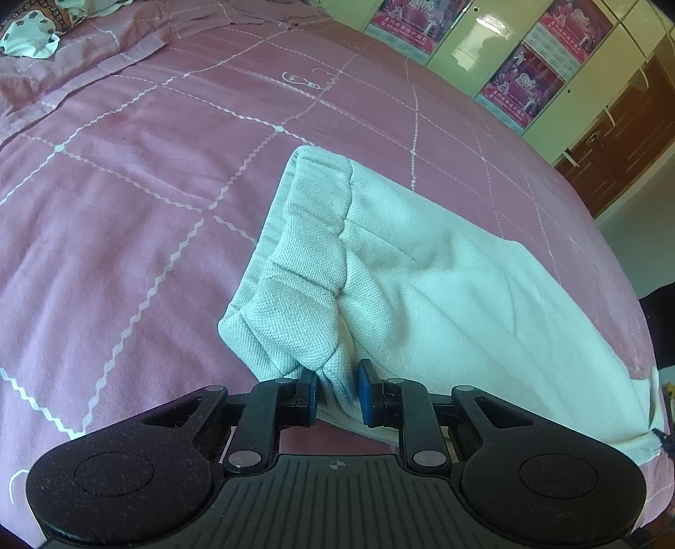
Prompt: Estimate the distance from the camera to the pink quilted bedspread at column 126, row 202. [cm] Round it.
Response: Approx. 16 centimetres.

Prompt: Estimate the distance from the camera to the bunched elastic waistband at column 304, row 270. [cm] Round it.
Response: Approx. 14 centimetres.

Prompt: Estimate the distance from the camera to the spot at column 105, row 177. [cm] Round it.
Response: Approx. 16 centimetres.

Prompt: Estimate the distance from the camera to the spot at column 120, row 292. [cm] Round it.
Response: Approx. 13 centimetres.

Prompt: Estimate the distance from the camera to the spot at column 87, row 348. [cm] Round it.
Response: Approx. 11 centimetres.

